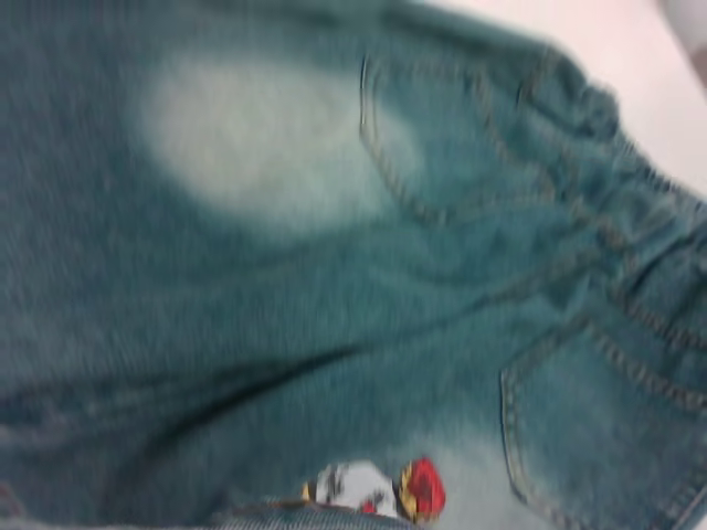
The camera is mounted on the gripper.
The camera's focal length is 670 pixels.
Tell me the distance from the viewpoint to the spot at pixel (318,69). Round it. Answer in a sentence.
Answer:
It's about 15 inches away.
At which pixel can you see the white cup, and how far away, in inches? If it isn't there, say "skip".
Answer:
skip
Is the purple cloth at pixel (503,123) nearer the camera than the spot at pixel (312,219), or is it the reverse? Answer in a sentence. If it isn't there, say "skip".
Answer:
skip
